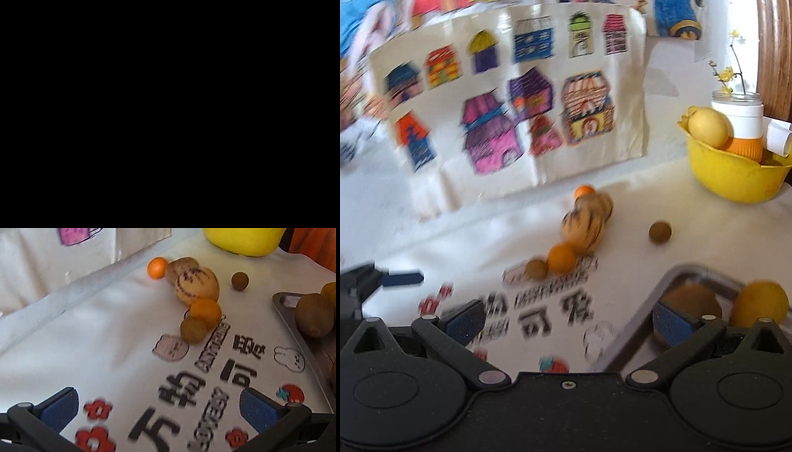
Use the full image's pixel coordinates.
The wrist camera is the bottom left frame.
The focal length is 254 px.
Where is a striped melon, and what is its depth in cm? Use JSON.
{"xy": [196, 288], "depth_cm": 28.3}
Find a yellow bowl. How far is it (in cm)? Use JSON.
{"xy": [242, 232], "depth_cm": 42.3}
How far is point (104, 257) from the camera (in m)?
0.295
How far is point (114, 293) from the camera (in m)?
0.319
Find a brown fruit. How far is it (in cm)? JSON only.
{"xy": [192, 329], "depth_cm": 24.8}
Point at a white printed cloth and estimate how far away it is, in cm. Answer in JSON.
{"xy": [54, 364], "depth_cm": 21.3}
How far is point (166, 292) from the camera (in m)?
0.334
